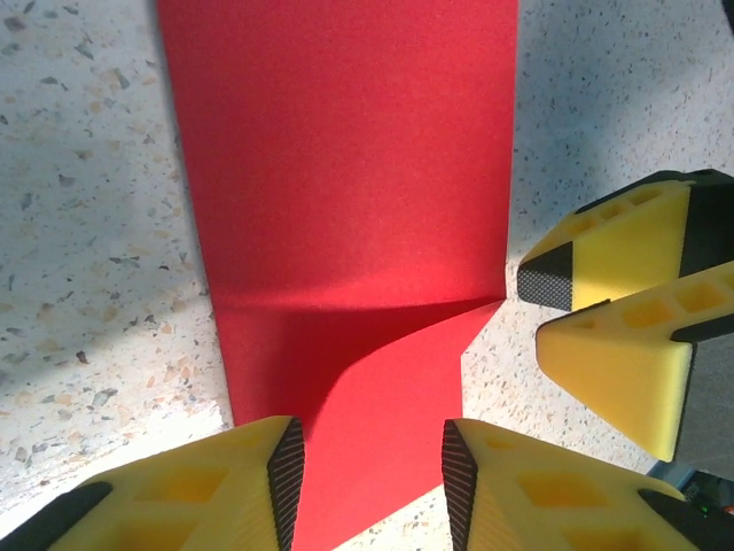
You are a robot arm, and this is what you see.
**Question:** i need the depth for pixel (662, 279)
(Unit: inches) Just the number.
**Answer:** 6.3

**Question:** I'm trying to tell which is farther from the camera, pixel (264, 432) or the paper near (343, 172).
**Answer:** paper near (343, 172)

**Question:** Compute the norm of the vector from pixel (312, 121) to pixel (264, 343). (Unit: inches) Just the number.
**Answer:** 2.7

